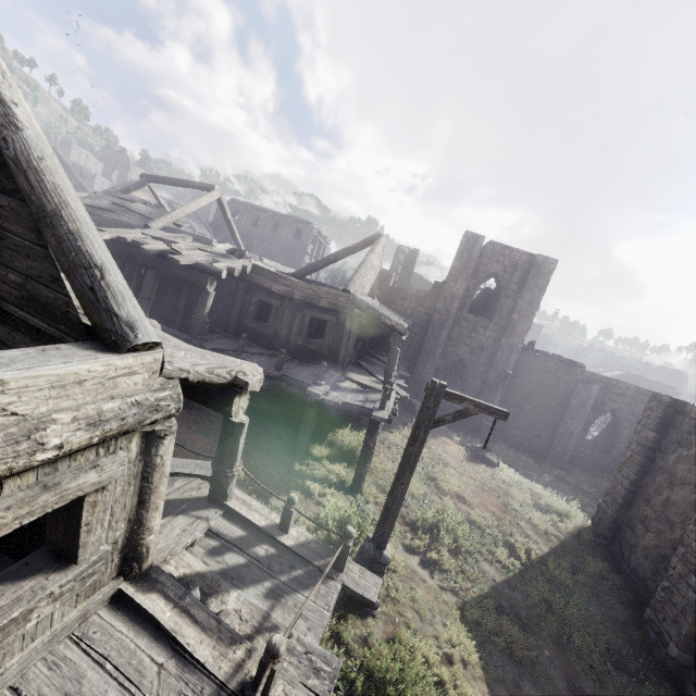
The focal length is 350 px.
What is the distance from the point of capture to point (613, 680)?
7930 mm

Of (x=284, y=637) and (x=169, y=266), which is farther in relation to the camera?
(x=169, y=266)

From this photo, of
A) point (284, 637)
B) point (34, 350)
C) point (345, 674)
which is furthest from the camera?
point (345, 674)

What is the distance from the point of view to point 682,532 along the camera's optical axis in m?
9.78

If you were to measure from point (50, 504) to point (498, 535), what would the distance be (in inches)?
501

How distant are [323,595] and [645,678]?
888 centimetres

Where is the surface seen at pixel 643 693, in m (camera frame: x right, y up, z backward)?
(6.72, -7.86, -7.92)

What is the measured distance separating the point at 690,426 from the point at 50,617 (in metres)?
15.7

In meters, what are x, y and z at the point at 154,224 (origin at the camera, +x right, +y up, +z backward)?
(-8.39, 5.36, -15.12)

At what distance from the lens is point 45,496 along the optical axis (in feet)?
8.94

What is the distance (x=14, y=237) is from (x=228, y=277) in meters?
11.0

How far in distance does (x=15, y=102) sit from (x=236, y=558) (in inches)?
251

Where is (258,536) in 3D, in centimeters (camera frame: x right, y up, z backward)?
(-154, -325, -599)

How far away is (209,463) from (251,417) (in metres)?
6.13

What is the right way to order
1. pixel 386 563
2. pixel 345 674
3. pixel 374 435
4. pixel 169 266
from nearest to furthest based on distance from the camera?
pixel 345 674 → pixel 386 563 → pixel 374 435 → pixel 169 266

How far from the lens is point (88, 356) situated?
2916 mm

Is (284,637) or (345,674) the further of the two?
(345,674)

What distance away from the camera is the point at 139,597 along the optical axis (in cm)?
411

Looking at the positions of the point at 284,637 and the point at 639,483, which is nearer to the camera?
the point at 284,637

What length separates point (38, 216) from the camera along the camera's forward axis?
3.36 m

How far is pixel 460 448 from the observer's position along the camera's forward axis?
680 inches

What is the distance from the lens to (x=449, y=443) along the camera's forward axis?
695 inches

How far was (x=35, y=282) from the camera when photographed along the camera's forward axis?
357cm
